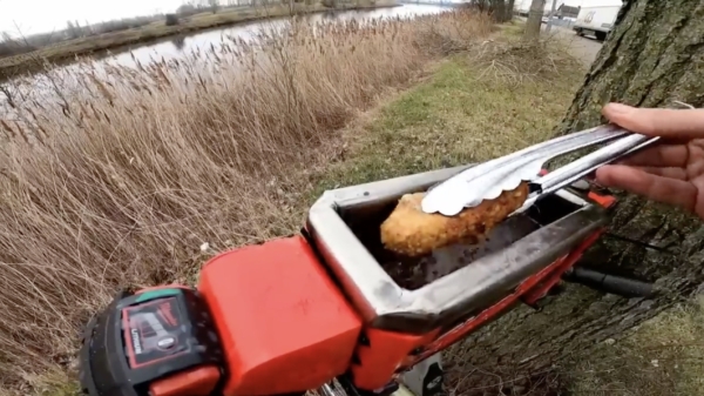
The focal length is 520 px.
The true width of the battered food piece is 4.6 centimeters.
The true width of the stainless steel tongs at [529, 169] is 4.2 centimeters.
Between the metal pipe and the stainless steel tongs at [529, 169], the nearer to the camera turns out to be the stainless steel tongs.
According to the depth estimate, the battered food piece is 40.9 centimeters from the camera.
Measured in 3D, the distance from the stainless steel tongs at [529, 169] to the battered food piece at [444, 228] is 8.7 centimeters.
